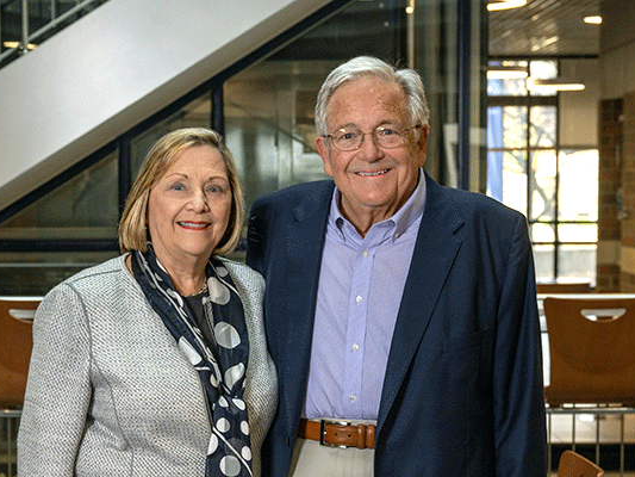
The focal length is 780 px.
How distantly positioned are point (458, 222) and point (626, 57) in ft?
23.6

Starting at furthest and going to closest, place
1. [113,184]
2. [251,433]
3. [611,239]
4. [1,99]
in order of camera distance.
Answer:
[611,239] → [113,184] → [1,99] → [251,433]

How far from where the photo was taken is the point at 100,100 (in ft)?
14.5

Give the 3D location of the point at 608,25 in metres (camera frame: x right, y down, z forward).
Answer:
(2.81, -2.06, 7.57)

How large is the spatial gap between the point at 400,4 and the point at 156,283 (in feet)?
13.6

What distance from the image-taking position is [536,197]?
6785 mm

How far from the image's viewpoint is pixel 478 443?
5.97ft

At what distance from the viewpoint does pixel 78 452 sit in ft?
5.58

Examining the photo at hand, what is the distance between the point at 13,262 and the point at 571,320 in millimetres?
3677

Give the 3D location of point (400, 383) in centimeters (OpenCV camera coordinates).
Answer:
(19, 32, 173)

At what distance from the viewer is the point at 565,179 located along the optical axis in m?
7.52

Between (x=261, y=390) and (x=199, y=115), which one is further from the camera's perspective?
(x=199, y=115)

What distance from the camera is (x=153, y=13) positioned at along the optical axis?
14.5 feet

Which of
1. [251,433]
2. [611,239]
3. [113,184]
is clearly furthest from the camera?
[611,239]

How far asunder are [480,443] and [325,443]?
364mm

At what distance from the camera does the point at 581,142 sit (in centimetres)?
797

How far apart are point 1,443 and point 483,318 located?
159 inches

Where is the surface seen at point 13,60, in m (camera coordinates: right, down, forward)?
(-1.82, -1.07, 4.63)

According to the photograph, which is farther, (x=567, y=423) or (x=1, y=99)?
(x=567, y=423)

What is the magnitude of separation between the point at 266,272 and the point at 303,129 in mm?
3429

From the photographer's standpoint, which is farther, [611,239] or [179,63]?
[611,239]

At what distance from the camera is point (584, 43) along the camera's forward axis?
25.9ft

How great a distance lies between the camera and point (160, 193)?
70.7 inches
